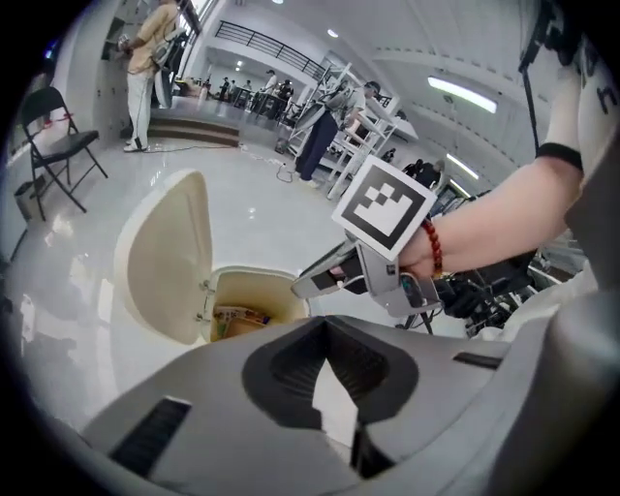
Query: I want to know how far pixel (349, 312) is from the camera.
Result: 84.0 cm
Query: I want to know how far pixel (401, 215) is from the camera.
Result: 10.5 cm
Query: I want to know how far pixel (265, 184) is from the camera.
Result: 136.0 cm
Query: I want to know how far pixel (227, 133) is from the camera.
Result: 165.8 cm
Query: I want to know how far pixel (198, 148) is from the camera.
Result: 122.3 cm
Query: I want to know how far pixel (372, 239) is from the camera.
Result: 11.6 cm
